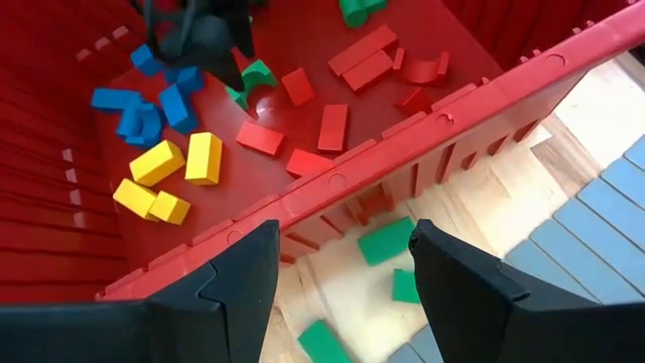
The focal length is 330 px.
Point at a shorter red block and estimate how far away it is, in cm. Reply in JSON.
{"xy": [258, 137], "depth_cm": 41.7}
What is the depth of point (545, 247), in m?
0.322
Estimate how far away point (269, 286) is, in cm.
9.2
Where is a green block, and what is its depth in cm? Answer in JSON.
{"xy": [384, 243], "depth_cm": 35.0}
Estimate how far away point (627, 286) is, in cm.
29.7
